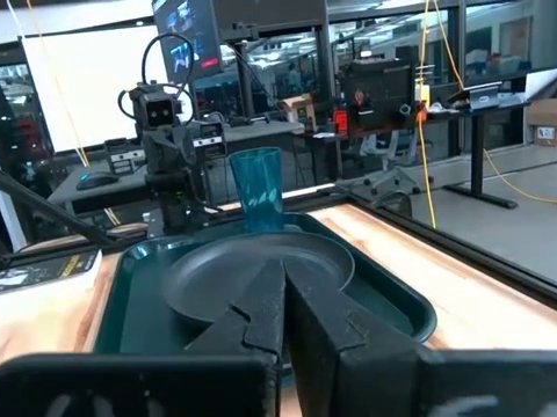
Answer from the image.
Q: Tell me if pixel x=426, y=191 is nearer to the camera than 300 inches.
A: Yes.
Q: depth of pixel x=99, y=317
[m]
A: It's roughly 0.481 meters from the lens.
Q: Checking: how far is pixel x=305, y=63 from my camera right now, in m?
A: Its depth is about 3.254 meters.
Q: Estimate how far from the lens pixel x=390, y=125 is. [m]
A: The depth is 2.601 meters.
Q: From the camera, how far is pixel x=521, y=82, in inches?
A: I'd say 186.7 inches.
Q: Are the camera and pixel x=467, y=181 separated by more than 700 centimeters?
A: No.
